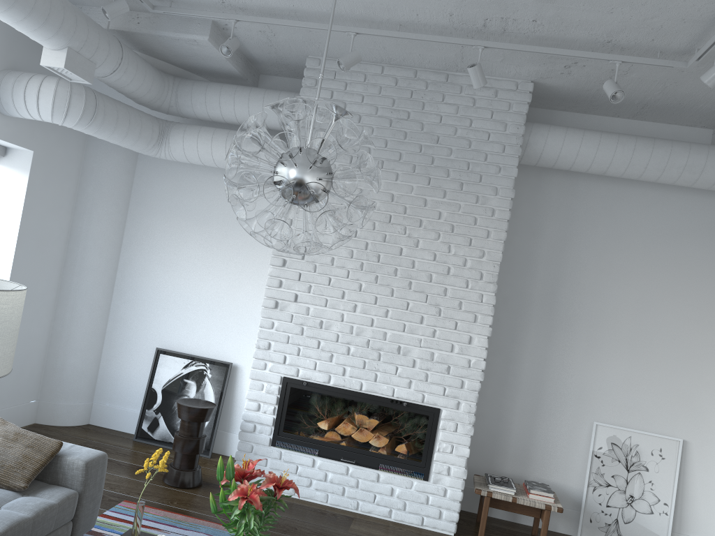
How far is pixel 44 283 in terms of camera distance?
4.98m

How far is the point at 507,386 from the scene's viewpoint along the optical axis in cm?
484

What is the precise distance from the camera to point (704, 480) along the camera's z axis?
459cm

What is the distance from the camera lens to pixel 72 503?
292 centimetres

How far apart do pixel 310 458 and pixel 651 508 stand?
2.54 metres

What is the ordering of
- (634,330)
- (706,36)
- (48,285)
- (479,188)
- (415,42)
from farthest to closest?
(48,285) → (634,330) → (479,188) → (415,42) → (706,36)

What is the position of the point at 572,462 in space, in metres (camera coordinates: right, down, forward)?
(1.64, 1.49, 4.74)

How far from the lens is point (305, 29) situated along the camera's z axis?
13.6 ft

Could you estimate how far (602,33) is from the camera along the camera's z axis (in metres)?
3.47

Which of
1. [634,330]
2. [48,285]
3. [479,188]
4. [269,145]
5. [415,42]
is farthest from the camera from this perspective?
[48,285]

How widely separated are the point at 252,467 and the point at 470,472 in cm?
309

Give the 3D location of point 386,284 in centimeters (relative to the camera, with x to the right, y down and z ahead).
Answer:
(21, 12, 443)

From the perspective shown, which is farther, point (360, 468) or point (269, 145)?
point (360, 468)

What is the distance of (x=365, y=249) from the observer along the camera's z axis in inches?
176

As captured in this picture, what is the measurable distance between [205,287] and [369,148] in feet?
6.20

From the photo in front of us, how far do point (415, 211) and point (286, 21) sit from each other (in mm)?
1527

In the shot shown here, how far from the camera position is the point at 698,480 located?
15.1 ft

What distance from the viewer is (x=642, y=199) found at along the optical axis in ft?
15.6

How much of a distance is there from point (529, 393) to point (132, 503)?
9.66 ft

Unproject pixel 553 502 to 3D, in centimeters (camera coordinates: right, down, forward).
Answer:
(136, 163, 430)

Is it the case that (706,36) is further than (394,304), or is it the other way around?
(394,304)

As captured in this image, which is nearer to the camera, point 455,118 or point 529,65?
point 529,65

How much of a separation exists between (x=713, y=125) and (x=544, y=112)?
3.97 feet
